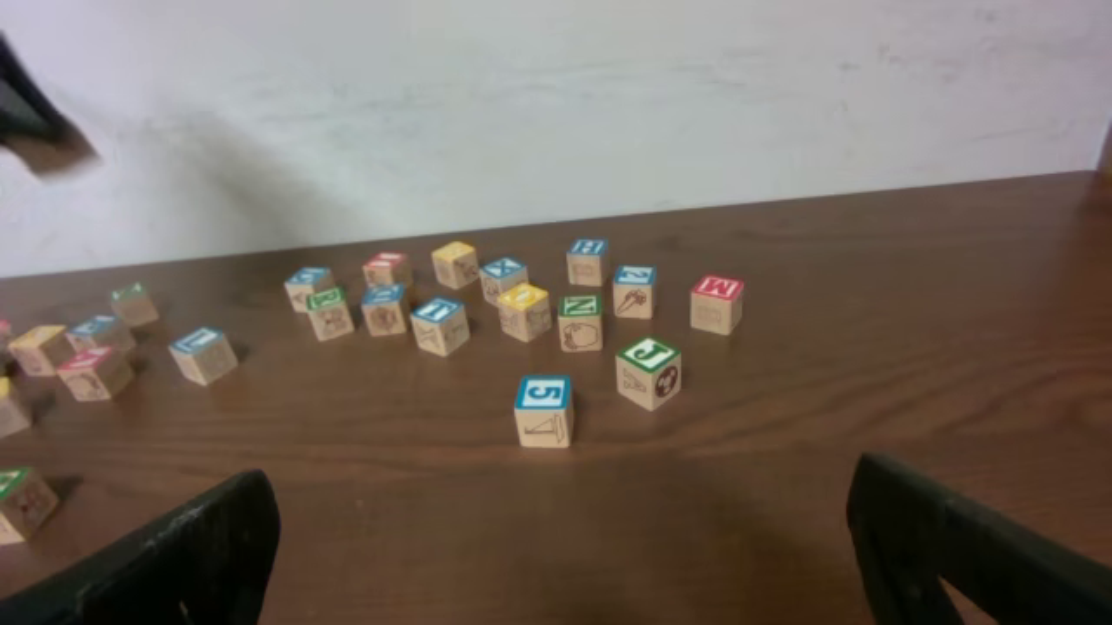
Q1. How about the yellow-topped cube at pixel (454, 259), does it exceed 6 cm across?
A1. No

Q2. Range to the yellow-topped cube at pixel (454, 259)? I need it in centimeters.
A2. 49.7

